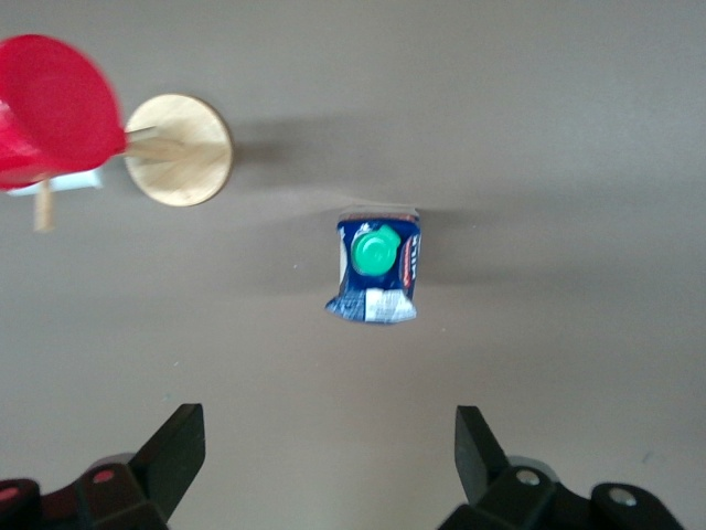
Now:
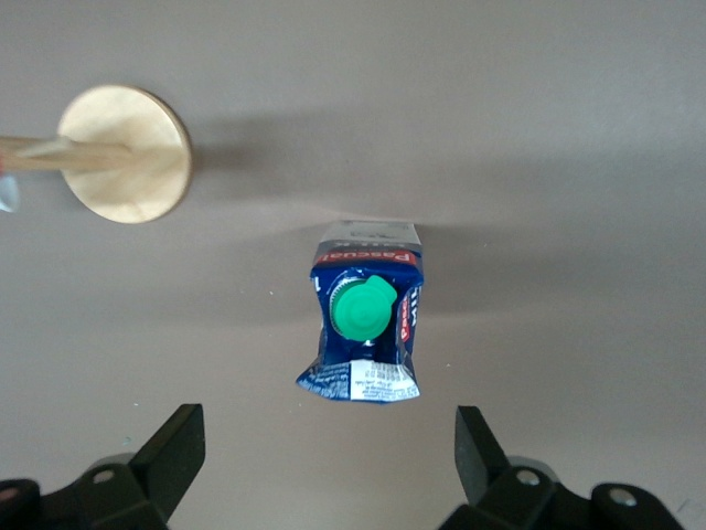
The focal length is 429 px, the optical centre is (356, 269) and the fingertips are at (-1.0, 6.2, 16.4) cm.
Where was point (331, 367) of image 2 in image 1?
[351, 295]
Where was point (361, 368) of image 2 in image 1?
[373, 296]
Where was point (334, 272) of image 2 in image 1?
[355, 224]
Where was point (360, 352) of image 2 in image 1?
[373, 285]
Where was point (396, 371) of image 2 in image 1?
[399, 297]
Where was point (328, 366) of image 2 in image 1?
[349, 294]
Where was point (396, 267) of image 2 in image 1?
[400, 222]
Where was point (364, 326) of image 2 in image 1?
[376, 264]
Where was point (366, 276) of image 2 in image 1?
[378, 227]
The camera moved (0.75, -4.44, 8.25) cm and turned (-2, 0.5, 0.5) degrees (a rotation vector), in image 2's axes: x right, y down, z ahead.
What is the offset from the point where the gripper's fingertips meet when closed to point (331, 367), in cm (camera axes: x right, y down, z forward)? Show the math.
Same point in image 1: (351, 295)
Lens distortion: small
Corrected for the turn = (351, 295) rotated by (2, -0.5, -0.5) degrees = (347, 280)
Shift in y = 280 - 367 = -87 px
Pixels from centre = 280 - 269 = 11 px
Depth = (focal length * move down - pixels from centre * move ahead) / shift = (429 * (-4.44) - 11 * 8.25) / (-87) = (-1904.76 - 90.75) / (-87) = -1995.51 / (-87) = 22.9 cm
Right of the camera = (x - centre x) * depth / focal length = (331 - 356) * 22.9 / 429 = -1.3 cm
Down from the camera = (y - centre y) * depth / focal length = (367 - 269) * 22.9 / 429 = 5.2 cm
From the fingertips = (right, down, depth) - fingertips = (-1.3, 5.2, 22.9) - (-1.0, 6.2, 16.4) = (-0.3, -1.0, 6.5) cm
Between the fingers? no
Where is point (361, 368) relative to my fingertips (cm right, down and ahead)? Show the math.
Same point in image 1: (373, 296)
Lens distortion: small
Corrected for the turn = (373, 296) rotated by (2, -0.5, -0.5) degrees = (369, 281)
Shift in y = 281 - 368 = -87 px
Pixels from centre = 281 - 269 = 12 px
Depth = (focal length * move down - pixels from centre * move ahead) / shift = (429 * (-4.44) - 12 * 8.25) / (-87) = (-1904.76 - 99) / (-87) = -2003.76 / (-87) = 23.0 cm
Right of the camera = (x - centre x) * depth / focal length = (361 - 356) * 23.0 / 429 = 0.3 cm
Down from the camera = (y - centre y) * depth / focal length = (368 - 269) * 23.0 / 429 = 5.3 cm
From the fingertips = (right, down, depth) - fingertips = (0.3, 5.3, 23.0) - (-1.0, 6.2, 16.4) = (1.3, -0.9, 6.6) cm
Between the fingers? no
